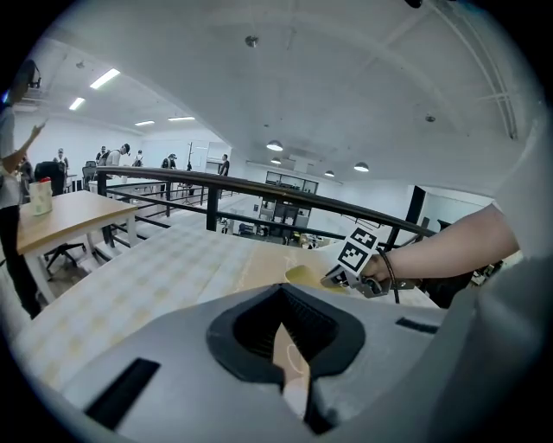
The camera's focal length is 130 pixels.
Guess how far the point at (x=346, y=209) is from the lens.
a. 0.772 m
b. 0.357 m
a. 0.772 m
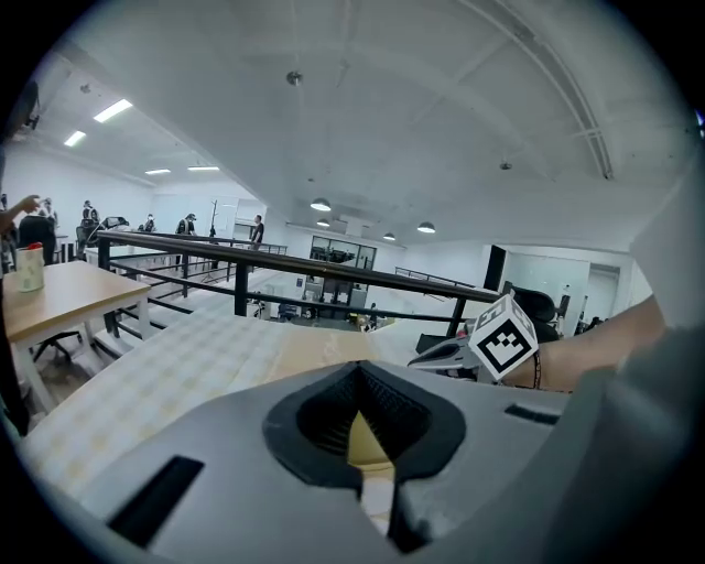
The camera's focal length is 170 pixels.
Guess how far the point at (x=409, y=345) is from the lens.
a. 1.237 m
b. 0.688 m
b. 0.688 m
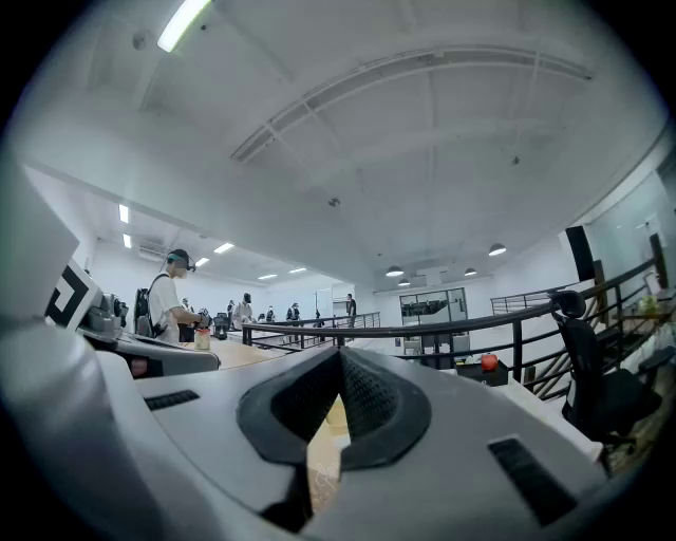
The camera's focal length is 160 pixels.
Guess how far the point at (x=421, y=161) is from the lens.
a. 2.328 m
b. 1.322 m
a. 2.328 m
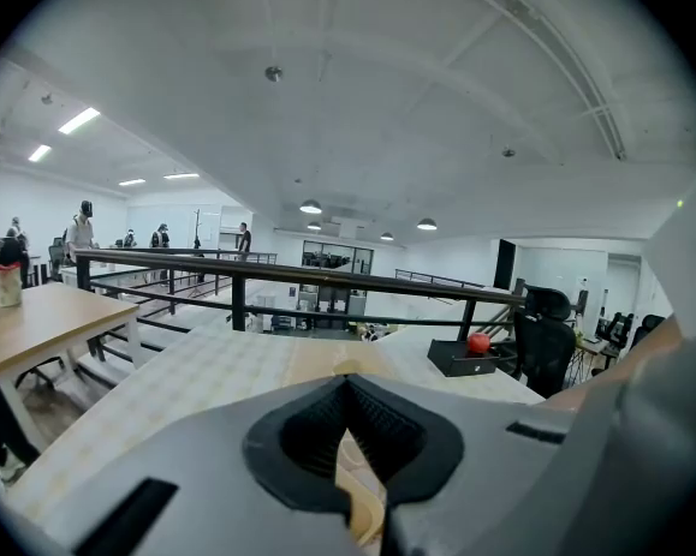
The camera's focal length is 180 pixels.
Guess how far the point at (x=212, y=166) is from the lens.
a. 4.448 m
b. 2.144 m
b. 2.144 m
